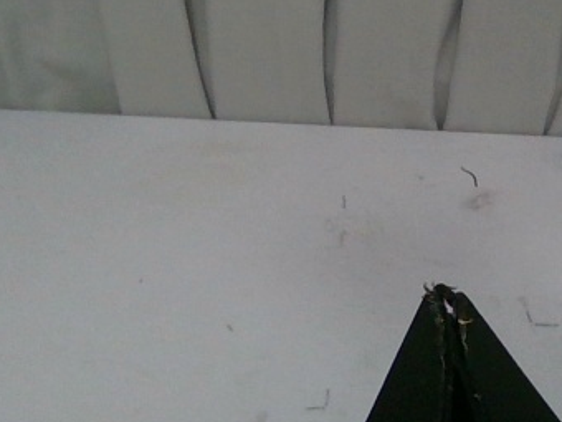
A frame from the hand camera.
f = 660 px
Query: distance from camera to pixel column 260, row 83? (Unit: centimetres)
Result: 66.9 centimetres
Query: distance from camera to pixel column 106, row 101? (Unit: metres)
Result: 0.730 metres
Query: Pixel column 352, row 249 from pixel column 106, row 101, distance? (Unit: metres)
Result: 0.345 metres
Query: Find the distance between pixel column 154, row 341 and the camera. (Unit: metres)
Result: 0.465 metres
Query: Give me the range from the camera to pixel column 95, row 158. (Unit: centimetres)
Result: 66.3 centimetres
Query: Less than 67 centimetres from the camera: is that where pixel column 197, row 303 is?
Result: Yep
